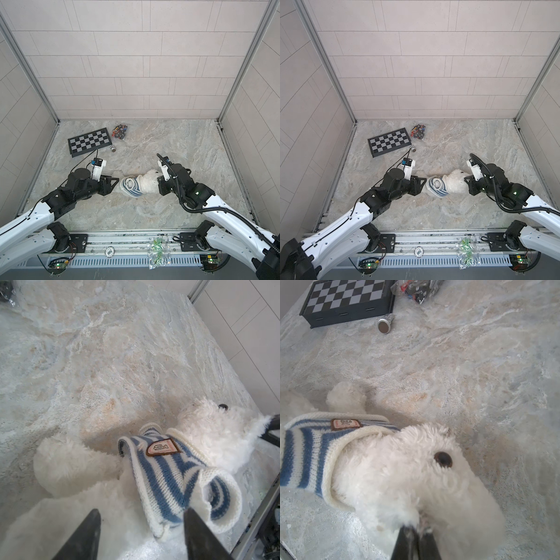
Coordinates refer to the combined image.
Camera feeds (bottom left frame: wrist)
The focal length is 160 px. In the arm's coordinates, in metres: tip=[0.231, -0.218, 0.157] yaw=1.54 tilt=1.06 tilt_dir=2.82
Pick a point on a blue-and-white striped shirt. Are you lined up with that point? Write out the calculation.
Blue-and-white striped shirt: pixel (171, 478)
Going straight down, the gripper lands at: (85, 522)
Offset right in the image ~ 0.046 m
Offset up in the image ~ 0.030 m
Image right, in the arm's axes = (cos(yaw), sin(yaw)) = (cos(1.54), sin(1.54)) = (0.031, 1.000)
Image up, in the arm's axes = (-sin(yaw), cos(yaw)) = (-1.000, 0.031)
Move = offset right * image right + offset up * image up = 0.046 * (0.031, 1.000) + 0.030 * (-1.000, 0.031) = (-0.029, 0.047) m
New position = tip + move = (0.231, -0.218) + (-0.029, 0.047) = (0.202, -0.171) m
Length of the move = sqrt((-0.029)**2 + 0.047**2) = 0.055 m
Lined up (within 0.02 m)? 0.055 >= 0.02, so no
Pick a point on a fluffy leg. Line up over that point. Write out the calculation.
Fluffy leg: pixel (72, 467)
Going straight down, the gripper lands at: (85, 522)
Offset right in the image ~ -0.031 m
Offset up in the image ~ 0.048 m
Image right, in the arm's axes = (cos(yaw), sin(yaw)) = (cos(1.54), sin(1.54)) = (0.031, 1.000)
Image up, in the arm's axes = (-sin(yaw), cos(yaw)) = (-1.000, 0.031)
Move = offset right * image right + offset up * image up = -0.031 * (0.031, 1.000) + 0.048 * (-1.000, 0.031) = (-0.049, -0.030) m
New position = tip + move = (0.231, -0.218) + (-0.049, -0.030) = (0.182, -0.248) m
Length of the move = sqrt((-0.049)**2 + (-0.030)**2) = 0.057 m
Lined up before moving (within 0.02 m)? 0.057 >= 0.02, so no
